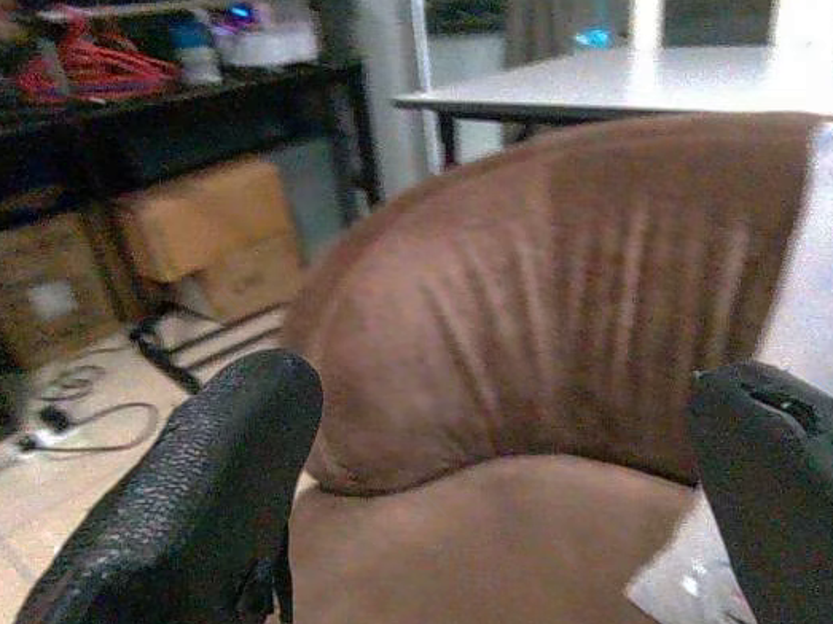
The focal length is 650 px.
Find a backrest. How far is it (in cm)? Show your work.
Position in the image: (532, 304)
Opposite edges: (547, 139), (558, 451)
Span in pixels = √((558 − 547)² + (451 − 139)²) = 312 px
Actual span ≈ 36.6 cm
Distance = focal length × actual span / span in pixels = 650 × 36.6 / 312 = 76.2 cm
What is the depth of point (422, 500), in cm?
72.1
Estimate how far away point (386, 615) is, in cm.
57.0
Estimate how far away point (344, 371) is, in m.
0.682
